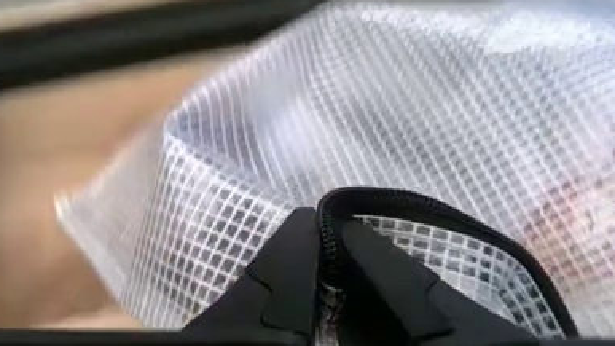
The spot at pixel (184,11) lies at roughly 21 cm from the camera.
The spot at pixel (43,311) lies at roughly 17 cm from the camera.
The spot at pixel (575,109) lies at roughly 18 cm from the camera.
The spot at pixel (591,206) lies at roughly 18 cm from the camera.
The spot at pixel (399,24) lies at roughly 19 cm from the camera.
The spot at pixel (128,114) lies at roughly 20 cm from the camera.
